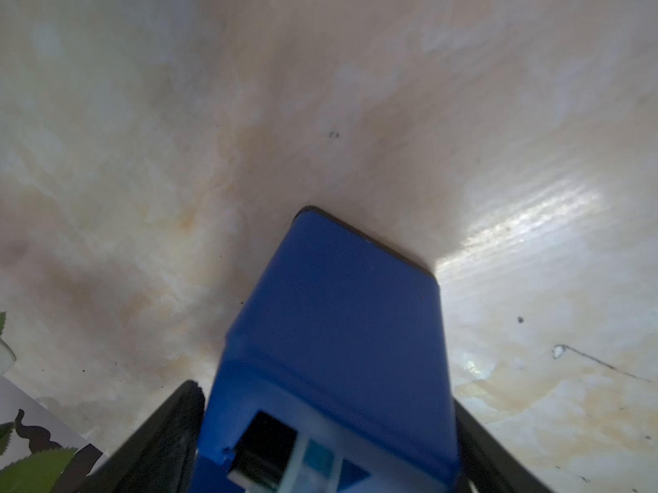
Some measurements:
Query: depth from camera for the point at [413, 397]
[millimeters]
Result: 73
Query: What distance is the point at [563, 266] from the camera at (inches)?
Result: 4.1
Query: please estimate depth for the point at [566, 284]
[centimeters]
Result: 10.7
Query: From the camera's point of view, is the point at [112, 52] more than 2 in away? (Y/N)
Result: Y
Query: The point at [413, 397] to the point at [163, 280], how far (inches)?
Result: 6.0
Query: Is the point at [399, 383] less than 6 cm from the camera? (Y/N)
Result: N
